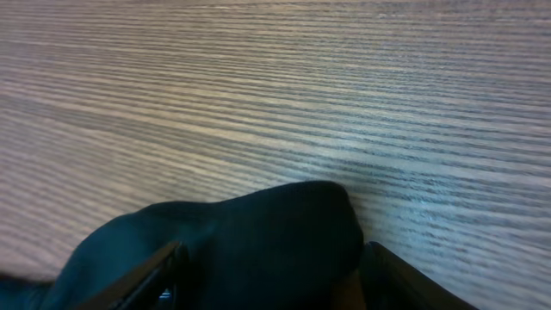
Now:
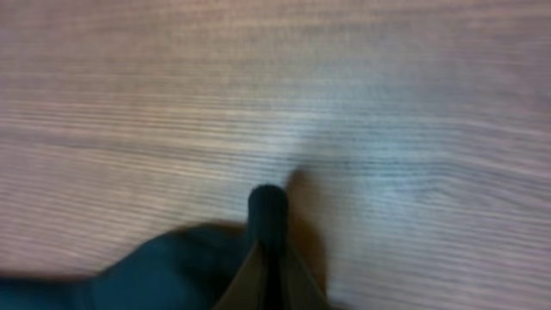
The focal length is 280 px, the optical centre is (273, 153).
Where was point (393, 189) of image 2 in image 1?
[505, 233]
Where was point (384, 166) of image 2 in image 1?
[489, 195]
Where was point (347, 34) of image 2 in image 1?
[440, 13]
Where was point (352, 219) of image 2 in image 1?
[433, 268]
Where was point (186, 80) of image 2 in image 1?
[222, 59]
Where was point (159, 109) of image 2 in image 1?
[185, 91]
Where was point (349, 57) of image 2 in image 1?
[441, 42]
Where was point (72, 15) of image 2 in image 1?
out of view
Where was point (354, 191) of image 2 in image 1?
[438, 226]
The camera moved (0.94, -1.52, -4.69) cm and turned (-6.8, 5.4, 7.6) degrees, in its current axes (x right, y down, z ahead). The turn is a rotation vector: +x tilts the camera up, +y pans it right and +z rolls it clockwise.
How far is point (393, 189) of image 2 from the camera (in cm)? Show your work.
In image 1: (505, 233)
Lens distortion: small
Corrected for the turn = (505, 233) rotated by (6.8, -5.4, -7.6) degrees = (465, 167)
Disparity in x = 465 - 393 = 72 px
Pixels from centre = 465 - 273 = 192 px
Depth = (focal length × move right - pixels from centre × move ahead) / disparity = (280 × 0.94 - 192 × (-4.69)) / 72 = (263.2 - (-900.48)) / 72 = 1163.68 / 72 = 16.2 cm
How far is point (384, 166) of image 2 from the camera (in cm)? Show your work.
In image 1: (489, 195)
Lens distortion: small
Corrected for the turn = (489, 195) rotated by (6.8, -5.4, -7.6) degrees = (450, 135)
Disparity in x = 450 - 384 = 66 px
Pixels from centre = 450 - 273 = 177 px
Depth = (focal length × move right - pixels from centre × move ahead) / disparity = (280 × 0.94 - 177 × (-4.69)) / 66 = (263.2 - (-830.13)) / 66 = 1093.33 / 66 = 16.6 cm
